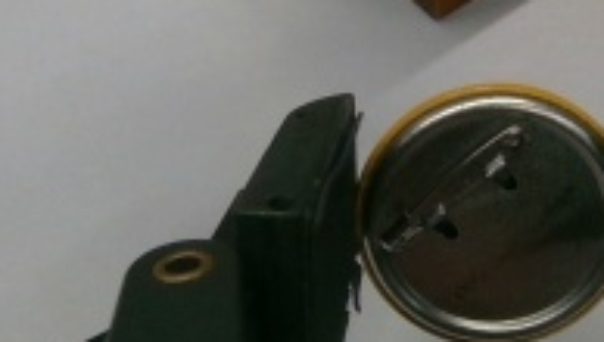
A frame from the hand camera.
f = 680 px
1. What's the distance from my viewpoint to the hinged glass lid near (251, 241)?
No hinged glass lid in view
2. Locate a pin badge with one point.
(493, 209)
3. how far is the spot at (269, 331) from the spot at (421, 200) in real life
1.2 inches
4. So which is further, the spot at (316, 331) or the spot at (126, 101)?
The spot at (126, 101)
